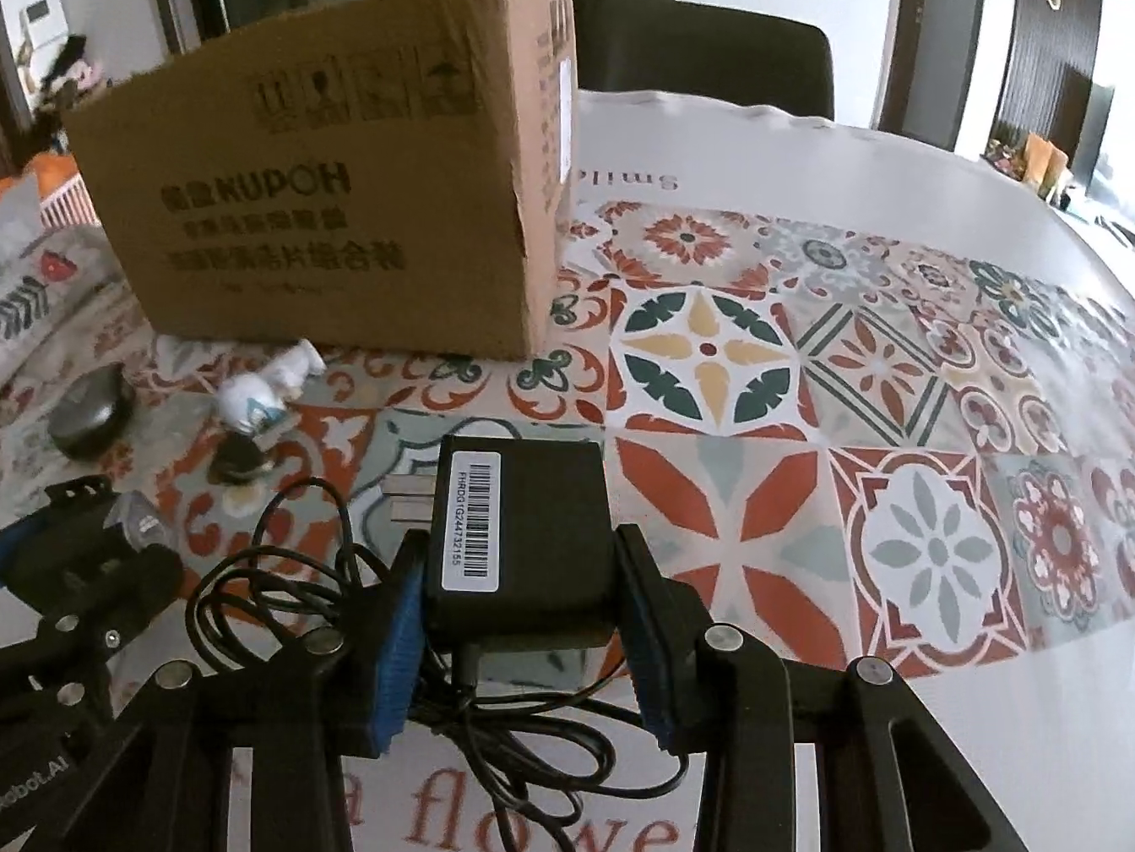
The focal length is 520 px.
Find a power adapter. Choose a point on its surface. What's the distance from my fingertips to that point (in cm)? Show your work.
Where the fingertips would meet: pixel (524, 550), depth ≈ 12.9 cm
Power adapter: pixel (523, 543), depth ≈ 11.0 cm
Forward = object depth - fingertip depth = 11.0 - 12.9 = -1.9 cm
Right of the fingertips ≈ 0.0 cm
Down from the fingertips ≈ -0.7 cm
Total distance = √(forward² + right² + down²) = √((-1.9)² + 0.0² + (-0.7)²) = 2.0 cm
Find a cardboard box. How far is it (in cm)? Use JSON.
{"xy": [344, 174], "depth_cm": 16.2}
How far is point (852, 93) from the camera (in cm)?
103.8
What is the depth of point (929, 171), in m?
0.392
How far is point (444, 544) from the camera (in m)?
0.109
